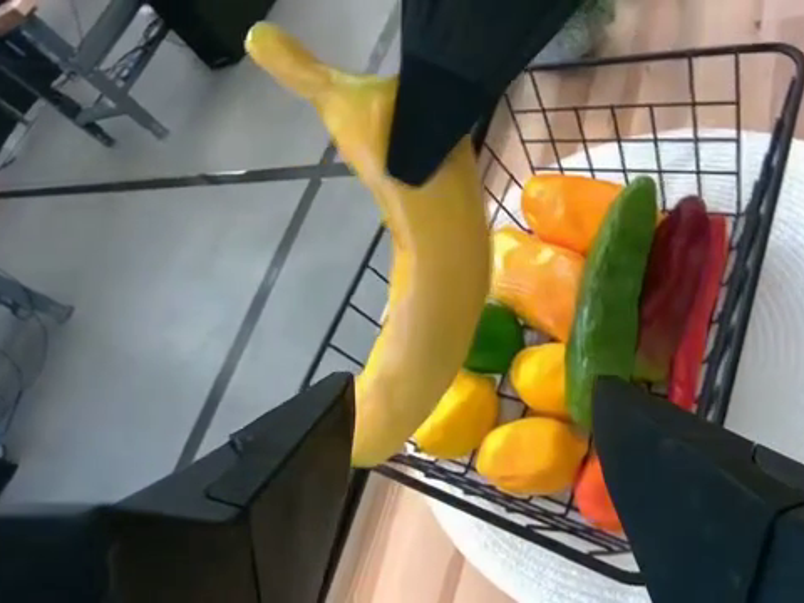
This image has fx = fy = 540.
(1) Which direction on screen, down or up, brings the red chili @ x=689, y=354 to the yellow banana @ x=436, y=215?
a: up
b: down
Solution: a
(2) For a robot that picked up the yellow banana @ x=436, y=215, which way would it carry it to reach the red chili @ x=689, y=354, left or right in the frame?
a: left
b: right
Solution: b
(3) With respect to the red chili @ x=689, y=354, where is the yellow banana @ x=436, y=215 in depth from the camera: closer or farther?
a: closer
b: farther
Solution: a
